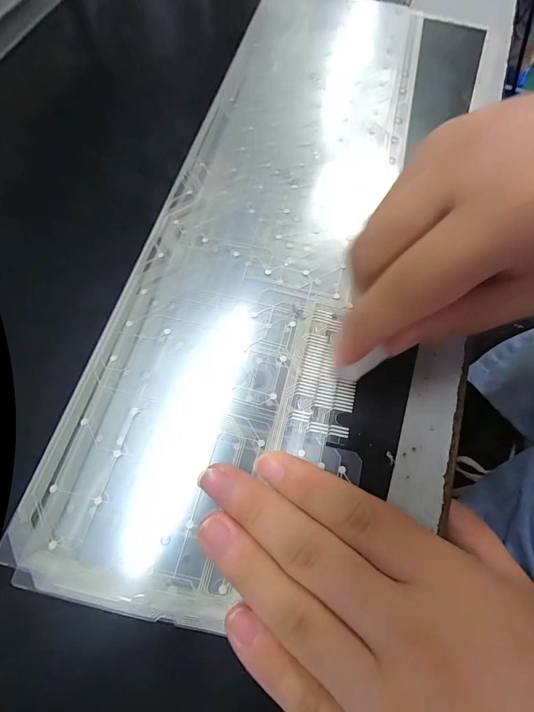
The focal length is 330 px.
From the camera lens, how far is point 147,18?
0.376 m

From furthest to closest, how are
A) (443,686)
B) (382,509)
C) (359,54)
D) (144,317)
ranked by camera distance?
(359,54) > (144,317) > (382,509) > (443,686)

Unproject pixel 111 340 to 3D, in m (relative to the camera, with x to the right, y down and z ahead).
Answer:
(-0.073, -0.006, 0.158)

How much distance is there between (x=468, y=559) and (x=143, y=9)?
0.520m

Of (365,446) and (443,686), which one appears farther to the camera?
(365,446)

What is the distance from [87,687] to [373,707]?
0.443ft

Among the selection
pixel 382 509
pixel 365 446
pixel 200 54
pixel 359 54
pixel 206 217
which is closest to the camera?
pixel 382 509

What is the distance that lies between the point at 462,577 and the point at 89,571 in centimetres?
13.0

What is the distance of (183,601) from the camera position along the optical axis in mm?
113

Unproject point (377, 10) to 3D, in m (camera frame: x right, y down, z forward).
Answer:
(0.085, -0.261, 0.276)

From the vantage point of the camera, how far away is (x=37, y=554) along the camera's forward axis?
0.119 m

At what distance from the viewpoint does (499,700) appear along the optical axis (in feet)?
0.257

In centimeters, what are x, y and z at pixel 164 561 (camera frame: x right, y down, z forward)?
(-3.8, 7.7, 11.7)

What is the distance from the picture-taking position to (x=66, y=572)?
0.116m

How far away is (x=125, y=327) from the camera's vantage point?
16.2cm

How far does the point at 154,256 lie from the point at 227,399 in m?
0.089

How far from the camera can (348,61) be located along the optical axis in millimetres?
248

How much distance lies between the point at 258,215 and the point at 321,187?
0.133 ft

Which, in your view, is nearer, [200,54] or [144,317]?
[144,317]

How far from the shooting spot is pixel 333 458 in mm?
134

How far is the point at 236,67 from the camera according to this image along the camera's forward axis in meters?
0.246

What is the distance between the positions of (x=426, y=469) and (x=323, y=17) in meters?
0.336
